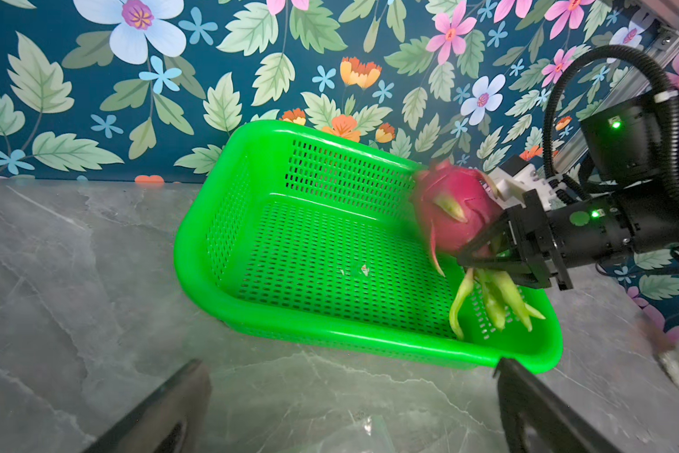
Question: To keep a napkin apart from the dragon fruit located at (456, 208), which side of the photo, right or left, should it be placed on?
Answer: left

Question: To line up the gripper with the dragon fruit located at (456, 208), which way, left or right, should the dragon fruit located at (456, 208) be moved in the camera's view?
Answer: left

